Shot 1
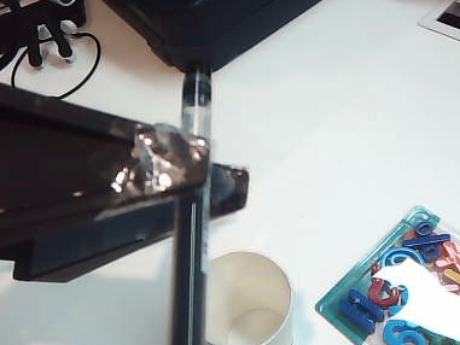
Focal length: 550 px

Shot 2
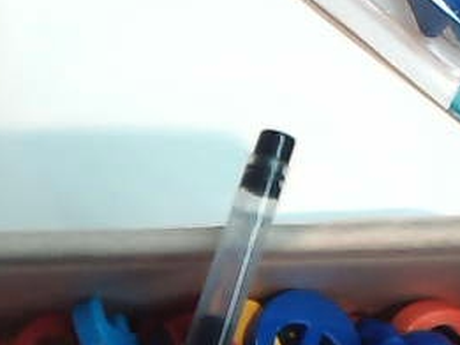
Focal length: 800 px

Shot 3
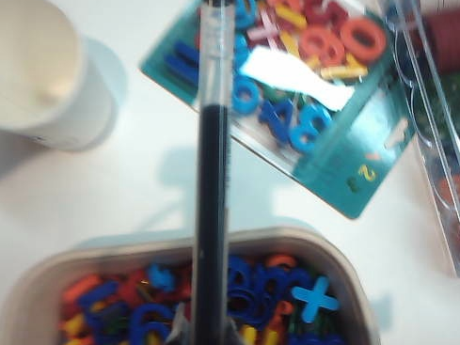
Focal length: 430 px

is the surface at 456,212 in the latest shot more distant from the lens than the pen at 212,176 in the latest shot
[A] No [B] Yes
B
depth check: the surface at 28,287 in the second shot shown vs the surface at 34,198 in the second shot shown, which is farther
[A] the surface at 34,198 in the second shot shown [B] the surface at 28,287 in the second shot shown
A
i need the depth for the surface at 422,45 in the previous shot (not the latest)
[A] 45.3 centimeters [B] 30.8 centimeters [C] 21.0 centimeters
C
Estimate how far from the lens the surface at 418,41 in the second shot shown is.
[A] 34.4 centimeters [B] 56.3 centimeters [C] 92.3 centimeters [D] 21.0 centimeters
D
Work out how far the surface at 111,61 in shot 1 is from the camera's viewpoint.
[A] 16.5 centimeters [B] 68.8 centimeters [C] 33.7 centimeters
B
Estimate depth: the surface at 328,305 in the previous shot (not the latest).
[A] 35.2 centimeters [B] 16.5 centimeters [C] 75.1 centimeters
B
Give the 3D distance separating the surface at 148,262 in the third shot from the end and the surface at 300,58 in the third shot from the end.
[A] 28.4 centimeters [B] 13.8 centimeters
A
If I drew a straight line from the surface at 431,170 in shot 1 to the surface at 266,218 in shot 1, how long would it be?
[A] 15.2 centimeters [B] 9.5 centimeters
A
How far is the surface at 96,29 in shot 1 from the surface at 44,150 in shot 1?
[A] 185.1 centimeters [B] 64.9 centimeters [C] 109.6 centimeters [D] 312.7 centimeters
B
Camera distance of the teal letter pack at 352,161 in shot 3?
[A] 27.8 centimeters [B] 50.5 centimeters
A
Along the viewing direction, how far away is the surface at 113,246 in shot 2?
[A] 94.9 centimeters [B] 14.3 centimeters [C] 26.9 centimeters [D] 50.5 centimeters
B
